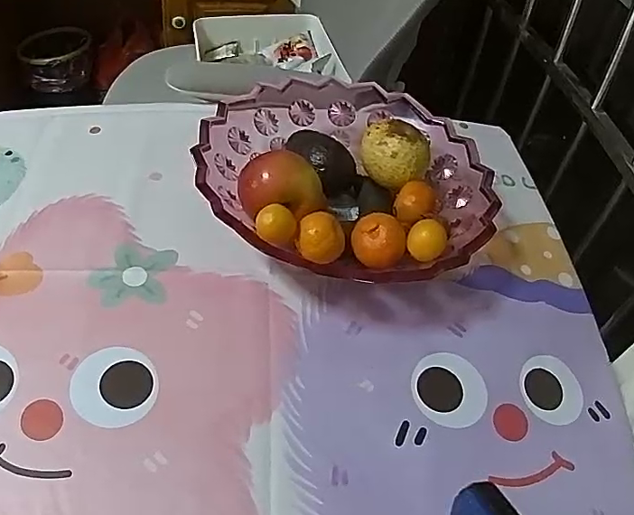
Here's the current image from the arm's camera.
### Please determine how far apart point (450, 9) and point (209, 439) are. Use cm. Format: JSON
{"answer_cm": 93.2}

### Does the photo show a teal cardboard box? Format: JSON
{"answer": false}

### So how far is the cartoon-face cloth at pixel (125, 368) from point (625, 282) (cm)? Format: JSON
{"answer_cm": 58.1}

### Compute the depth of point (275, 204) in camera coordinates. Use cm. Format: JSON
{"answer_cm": 42.1}

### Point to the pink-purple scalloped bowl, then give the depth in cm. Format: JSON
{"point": [472, 182], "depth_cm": 51.2}

